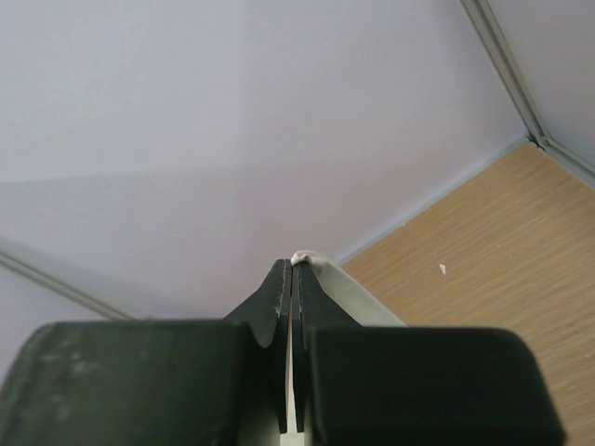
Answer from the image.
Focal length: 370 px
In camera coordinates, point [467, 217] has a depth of 78.4 centimetres.
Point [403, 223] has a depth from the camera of 92.5 centimetres.
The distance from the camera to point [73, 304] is 101.5 centimetres.
